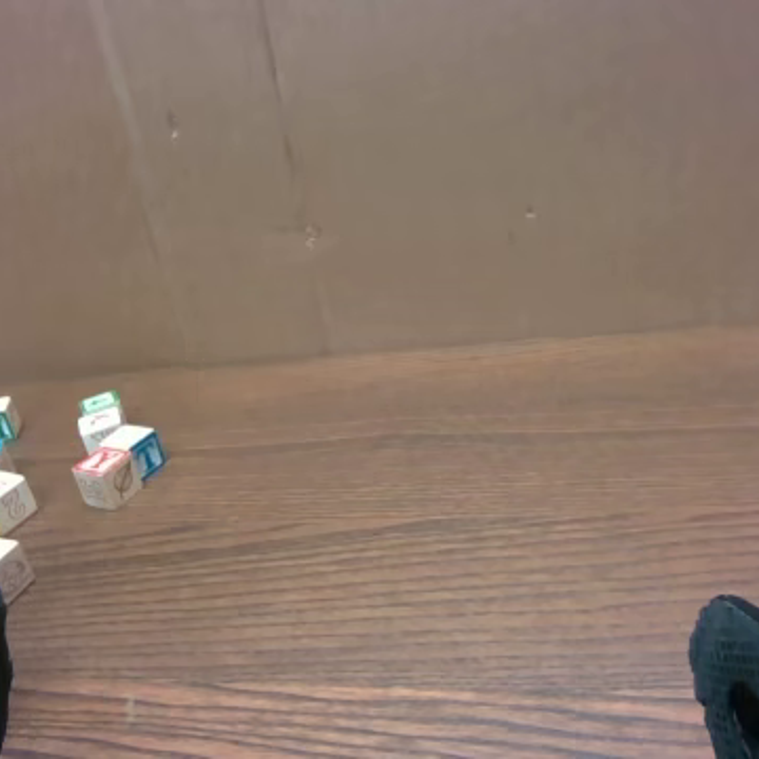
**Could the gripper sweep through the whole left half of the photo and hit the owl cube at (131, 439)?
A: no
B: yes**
B

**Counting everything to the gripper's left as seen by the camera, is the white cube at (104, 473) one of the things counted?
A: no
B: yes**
B

